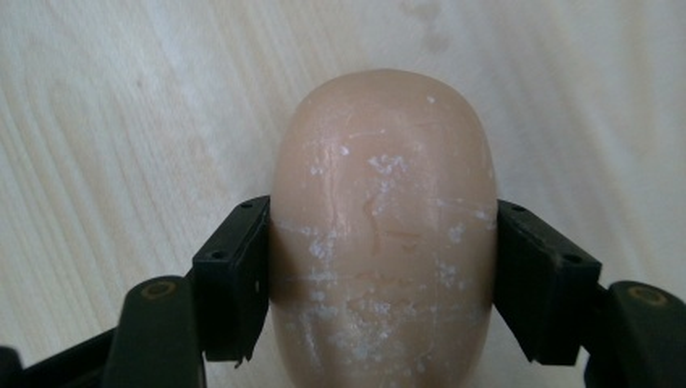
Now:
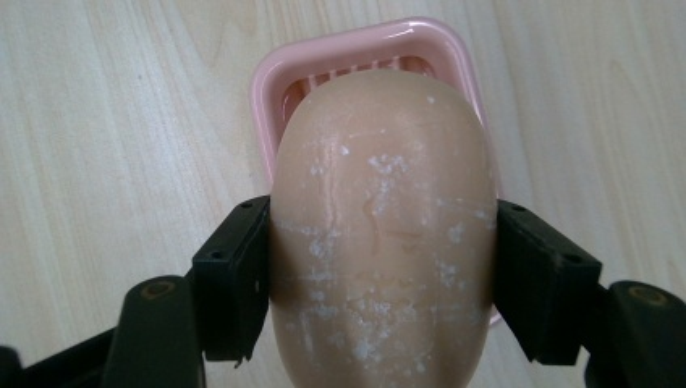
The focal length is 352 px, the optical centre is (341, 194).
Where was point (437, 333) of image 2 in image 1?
moved
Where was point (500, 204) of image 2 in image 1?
on the gripper
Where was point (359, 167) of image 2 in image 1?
moved
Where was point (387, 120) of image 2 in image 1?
moved
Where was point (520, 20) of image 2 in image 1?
out of view
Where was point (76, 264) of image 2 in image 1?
out of view
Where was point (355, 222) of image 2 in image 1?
moved
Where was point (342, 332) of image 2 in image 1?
moved
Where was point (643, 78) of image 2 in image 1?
out of view
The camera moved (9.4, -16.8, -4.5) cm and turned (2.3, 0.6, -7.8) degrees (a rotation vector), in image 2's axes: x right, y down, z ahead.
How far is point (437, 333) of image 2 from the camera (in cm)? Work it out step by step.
In image 1: it moved, so can't triangulate
Estimated depth ≈ 7.3 cm
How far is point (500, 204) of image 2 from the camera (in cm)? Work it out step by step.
In image 1: it moves with the camera, so can't triangulate
Estimated depth ≈ 9.1 cm
